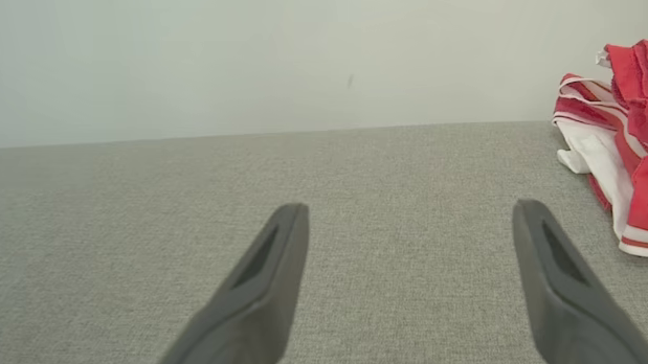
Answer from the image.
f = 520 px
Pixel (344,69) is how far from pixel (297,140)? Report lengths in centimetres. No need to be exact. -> ~21 centimetres
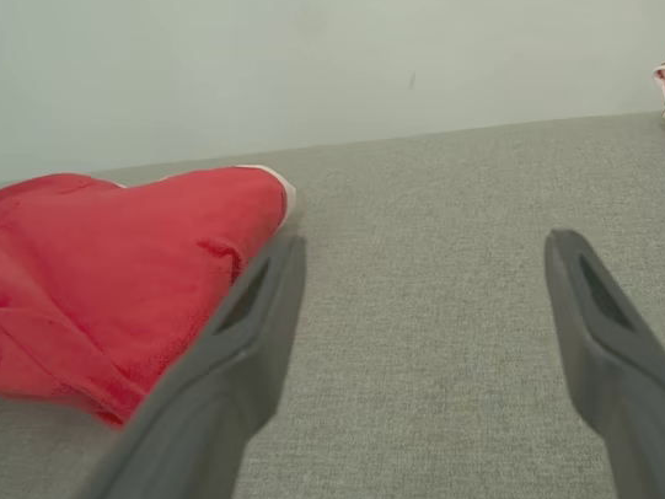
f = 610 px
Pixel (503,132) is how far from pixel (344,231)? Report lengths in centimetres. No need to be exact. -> ~17 centimetres
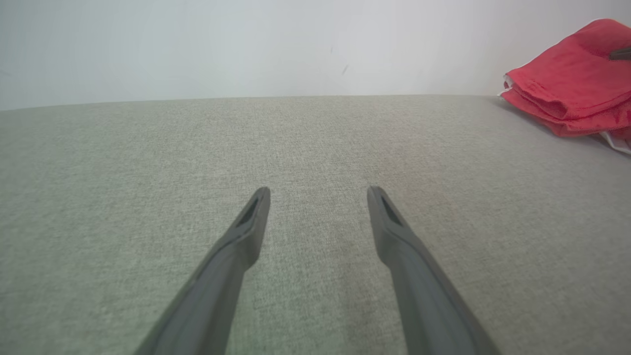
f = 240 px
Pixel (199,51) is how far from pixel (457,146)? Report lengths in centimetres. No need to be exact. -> ~44 centimetres
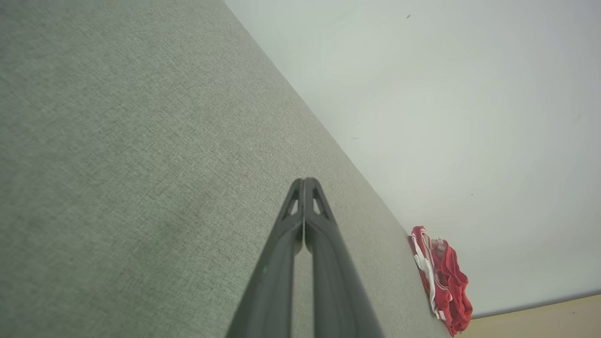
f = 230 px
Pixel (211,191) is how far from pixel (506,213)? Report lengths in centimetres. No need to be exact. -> ~101 centimetres
